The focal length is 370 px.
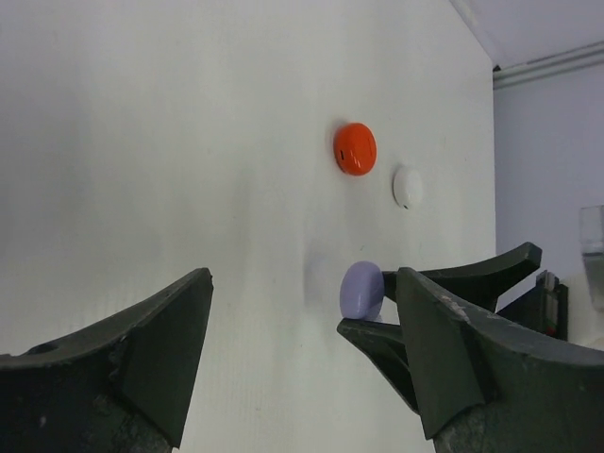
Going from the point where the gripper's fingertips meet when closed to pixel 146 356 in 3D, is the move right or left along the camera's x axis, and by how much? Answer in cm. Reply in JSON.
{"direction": "left", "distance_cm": 3.6}

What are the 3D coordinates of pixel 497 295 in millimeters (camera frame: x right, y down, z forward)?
(128, 47, 246)

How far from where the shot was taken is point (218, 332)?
23.4 cm

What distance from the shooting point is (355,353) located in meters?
0.352

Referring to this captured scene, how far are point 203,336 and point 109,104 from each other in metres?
0.130

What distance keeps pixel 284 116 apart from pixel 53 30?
0.153 meters

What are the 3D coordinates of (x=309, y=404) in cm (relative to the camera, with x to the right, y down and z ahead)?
(0.1, 14.6, 30.0)

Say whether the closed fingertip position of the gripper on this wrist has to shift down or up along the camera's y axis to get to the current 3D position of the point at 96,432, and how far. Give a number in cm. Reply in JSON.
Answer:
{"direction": "down", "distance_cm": 2.0}

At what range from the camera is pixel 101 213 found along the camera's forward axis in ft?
0.597

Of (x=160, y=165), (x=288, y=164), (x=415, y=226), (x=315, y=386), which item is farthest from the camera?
(x=415, y=226)

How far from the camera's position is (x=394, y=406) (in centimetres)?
41.2

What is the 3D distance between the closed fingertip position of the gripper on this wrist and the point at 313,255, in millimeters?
159

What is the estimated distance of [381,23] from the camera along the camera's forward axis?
0.405 m

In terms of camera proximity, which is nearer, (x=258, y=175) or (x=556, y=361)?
(x=556, y=361)

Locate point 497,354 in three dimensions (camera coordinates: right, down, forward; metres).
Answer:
(0.036, 0.024, 0.069)

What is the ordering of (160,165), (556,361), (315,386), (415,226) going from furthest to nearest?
(415,226) → (315,386) → (160,165) → (556,361)

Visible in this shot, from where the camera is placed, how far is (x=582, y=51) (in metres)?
0.701

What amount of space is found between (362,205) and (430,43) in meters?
0.298

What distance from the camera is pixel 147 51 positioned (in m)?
0.201

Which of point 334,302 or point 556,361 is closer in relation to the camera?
point 556,361

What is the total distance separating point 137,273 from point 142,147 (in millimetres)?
68

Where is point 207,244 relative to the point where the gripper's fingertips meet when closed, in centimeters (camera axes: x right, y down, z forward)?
(-6.0, -0.7, 7.9)

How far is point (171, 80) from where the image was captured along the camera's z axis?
0.212m

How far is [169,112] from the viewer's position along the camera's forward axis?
211mm

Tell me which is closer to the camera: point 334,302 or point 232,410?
point 232,410

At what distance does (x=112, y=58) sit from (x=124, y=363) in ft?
0.561

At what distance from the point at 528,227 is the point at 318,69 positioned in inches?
25.70
